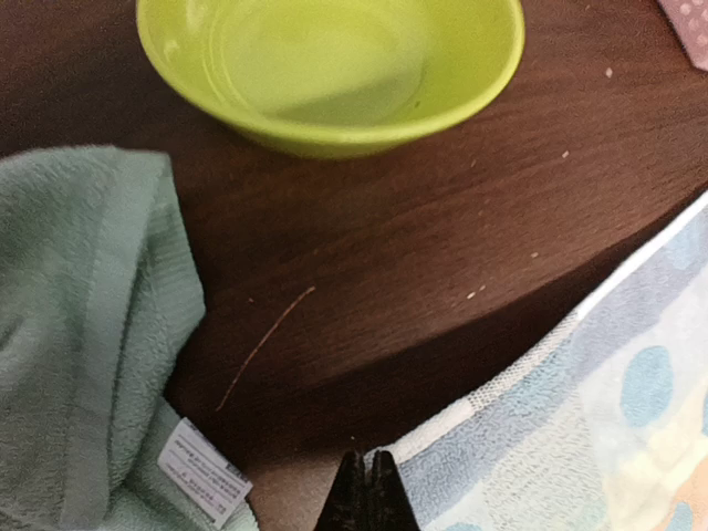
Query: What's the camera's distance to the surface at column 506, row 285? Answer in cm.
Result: 13.7 centimeters
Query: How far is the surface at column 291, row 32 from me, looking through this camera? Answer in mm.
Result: 119 millimeters
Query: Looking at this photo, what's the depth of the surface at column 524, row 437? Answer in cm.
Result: 13.3 centimeters
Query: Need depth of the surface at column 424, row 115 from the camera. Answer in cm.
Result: 11.0 centimeters
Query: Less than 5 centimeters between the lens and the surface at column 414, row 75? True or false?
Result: false
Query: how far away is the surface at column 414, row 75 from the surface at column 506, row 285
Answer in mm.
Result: 87 millimeters
